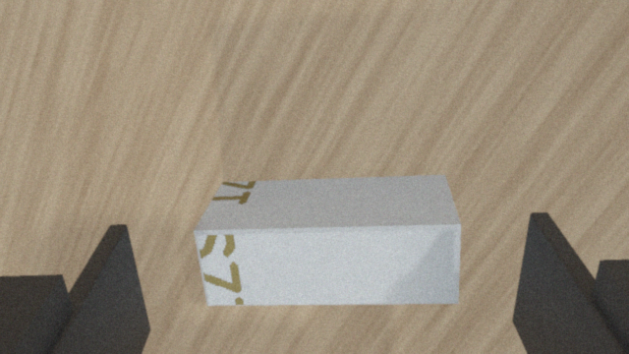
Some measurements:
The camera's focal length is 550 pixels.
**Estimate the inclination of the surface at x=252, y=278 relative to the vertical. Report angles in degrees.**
90

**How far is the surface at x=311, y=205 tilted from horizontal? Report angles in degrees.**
90

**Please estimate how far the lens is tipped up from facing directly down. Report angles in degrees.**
24

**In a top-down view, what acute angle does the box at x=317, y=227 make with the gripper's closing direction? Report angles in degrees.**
2

